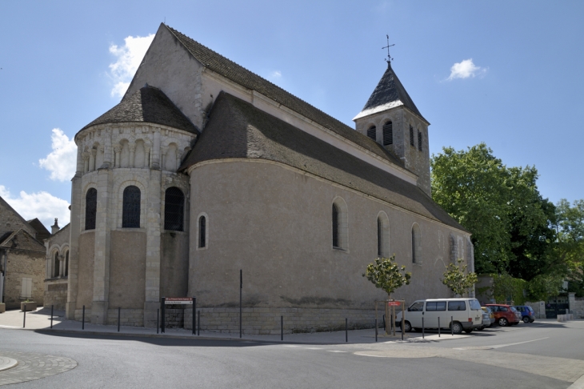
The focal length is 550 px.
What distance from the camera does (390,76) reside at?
5003cm

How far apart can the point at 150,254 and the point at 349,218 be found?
413 inches

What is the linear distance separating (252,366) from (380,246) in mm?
22059

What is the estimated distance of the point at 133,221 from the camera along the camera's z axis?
79.7 ft

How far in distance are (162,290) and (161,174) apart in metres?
5.09

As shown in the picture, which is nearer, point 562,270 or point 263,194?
point 263,194

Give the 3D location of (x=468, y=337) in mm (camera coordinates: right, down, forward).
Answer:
(7452, 6033, 23391)

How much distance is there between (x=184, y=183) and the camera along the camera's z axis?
25.3 metres

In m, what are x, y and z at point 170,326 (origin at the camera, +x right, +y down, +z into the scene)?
(-5.12, 5.60, 23.41)

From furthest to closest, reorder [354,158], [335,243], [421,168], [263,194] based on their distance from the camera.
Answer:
[421,168]
[354,158]
[335,243]
[263,194]

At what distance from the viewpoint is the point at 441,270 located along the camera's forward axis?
130ft

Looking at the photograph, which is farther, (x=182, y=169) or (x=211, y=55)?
(x=211, y=55)

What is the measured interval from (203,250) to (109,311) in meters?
4.67

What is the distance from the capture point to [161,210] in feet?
80.3

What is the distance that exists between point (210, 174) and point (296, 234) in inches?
180

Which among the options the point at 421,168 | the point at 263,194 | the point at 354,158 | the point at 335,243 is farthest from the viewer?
the point at 421,168

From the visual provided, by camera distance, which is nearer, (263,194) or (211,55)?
(263,194)

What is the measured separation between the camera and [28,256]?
39875 mm

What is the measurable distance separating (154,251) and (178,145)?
5.02 metres

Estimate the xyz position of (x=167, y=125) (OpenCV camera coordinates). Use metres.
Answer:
(-5.62, -3.12, 25.00)

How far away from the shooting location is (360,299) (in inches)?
1128

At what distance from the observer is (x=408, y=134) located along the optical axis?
46844 mm

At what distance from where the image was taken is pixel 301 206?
25109 mm
